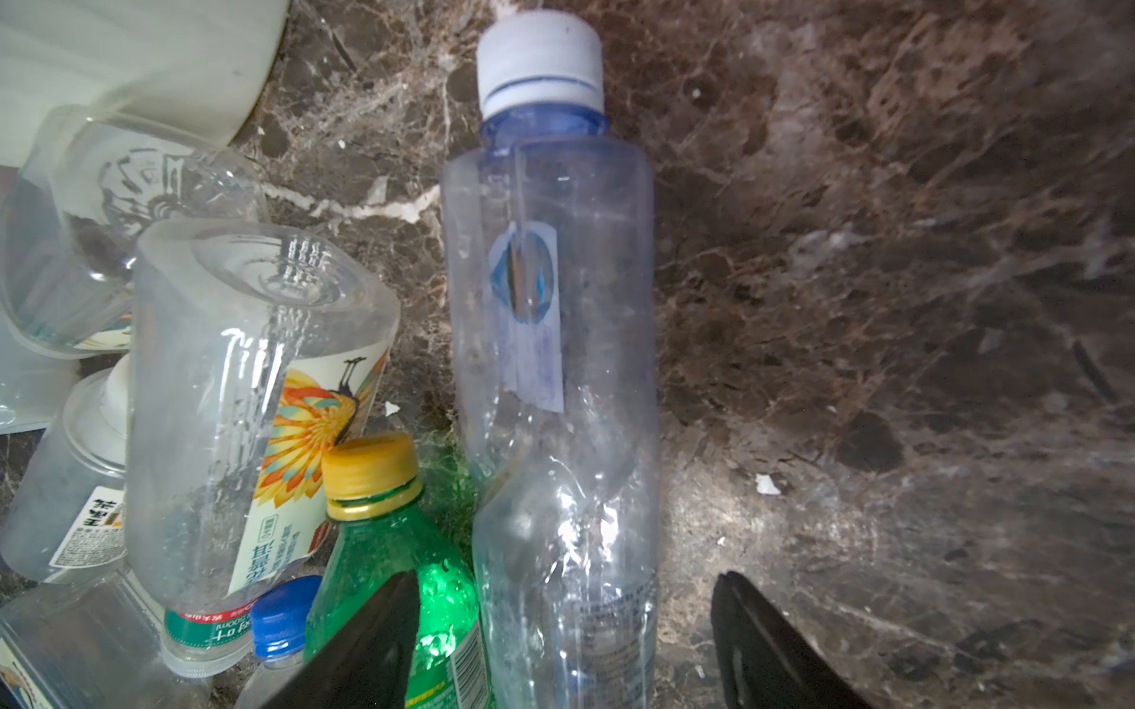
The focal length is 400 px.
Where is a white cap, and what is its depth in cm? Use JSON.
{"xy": [541, 50], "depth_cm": 9.0}
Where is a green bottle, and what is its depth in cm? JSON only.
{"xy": [388, 542], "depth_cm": 13.6}
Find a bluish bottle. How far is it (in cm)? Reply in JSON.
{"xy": [545, 198], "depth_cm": 8.9}
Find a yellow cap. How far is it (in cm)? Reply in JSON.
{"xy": [368, 466], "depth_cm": 13.0}
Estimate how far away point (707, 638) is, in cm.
14.4
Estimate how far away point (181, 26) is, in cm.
13.4
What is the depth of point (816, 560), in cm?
12.7
